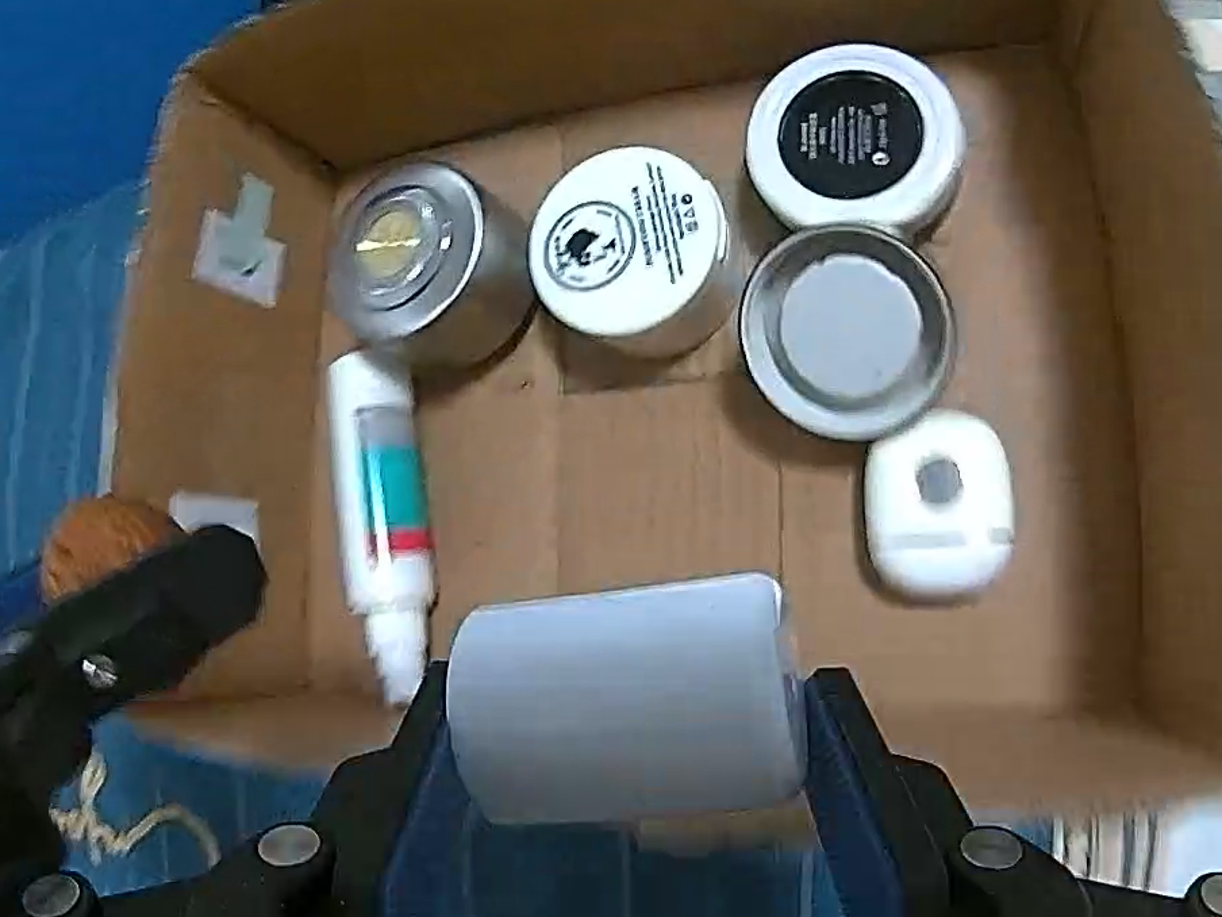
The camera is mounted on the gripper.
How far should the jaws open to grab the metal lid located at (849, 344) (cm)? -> ~6 cm
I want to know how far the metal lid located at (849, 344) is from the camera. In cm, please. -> ~23 cm
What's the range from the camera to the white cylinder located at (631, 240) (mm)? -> ~262 mm
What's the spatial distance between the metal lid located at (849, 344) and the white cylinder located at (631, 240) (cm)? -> ~8 cm
